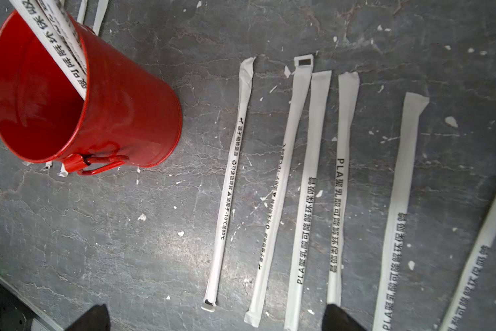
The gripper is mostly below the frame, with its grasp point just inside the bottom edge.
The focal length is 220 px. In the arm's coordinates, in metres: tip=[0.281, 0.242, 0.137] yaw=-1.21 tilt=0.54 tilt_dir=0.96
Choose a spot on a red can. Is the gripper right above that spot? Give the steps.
Red can: at (119, 128)
Spot straight below the gripper: (261, 242)
Offset right in the image ≈ -0.089 m
Offset up in the image ≈ 0.088 m
Image right, in the arm's axes = (cos(yaw), sin(yaw)) = (cos(-1.21), sin(-1.21)) = (0.353, -0.936)
Image up, in the arm's axes = (-sin(yaw), cos(yaw)) = (0.936, 0.353)
Move = offset right × image right + offset up × image up = -0.089 × (0.353, -0.936) + 0.088 × (0.936, 0.353) = (0.051, 0.114) m
New position = tip + move = (0.281, 0.242) + (0.051, 0.114) = (0.332, 0.356) m
Distance to move = √(0.051² + 0.114²) = 0.125 m
Lined up (within 0.02 m)? 0.125 ≥ 0.02, so no
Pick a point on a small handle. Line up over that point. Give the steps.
Small handle: at (117, 161)
Spot straight below the gripper: (261, 242)
Offset right in the image ≈ -0.105 m
Offset up in the image ≈ 0.068 m
Image right, in the arm's axes = (cos(yaw), sin(yaw)) = (cos(-1.21), sin(-1.21)) = (0.353, -0.936)
Image up, in the arm's axes = (-sin(yaw), cos(yaw)) = (0.936, 0.353)
Move = offset right × image right + offset up × image up = -0.105 × (0.353, -0.936) + 0.068 × (0.936, 0.353) = (0.027, 0.122) m
New position = tip + move = (0.281, 0.242) + (0.027, 0.122) = (0.308, 0.364) m
Distance to move = √(0.027² + 0.122²) = 0.125 m
Lined up before moving (within 0.02 m)? 0.125 ≥ 0.02, so no
